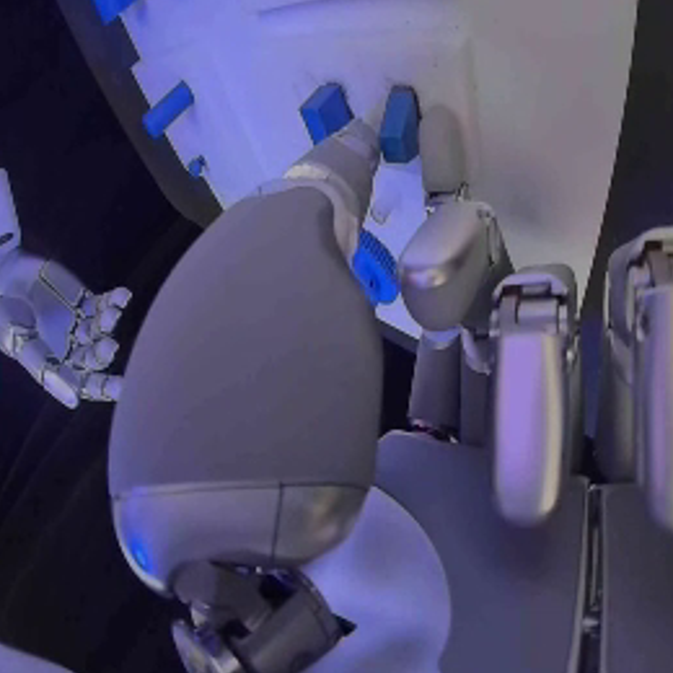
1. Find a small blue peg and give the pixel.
column 397, row 122
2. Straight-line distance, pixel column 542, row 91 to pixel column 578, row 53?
17 mm
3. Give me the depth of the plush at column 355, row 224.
Not found
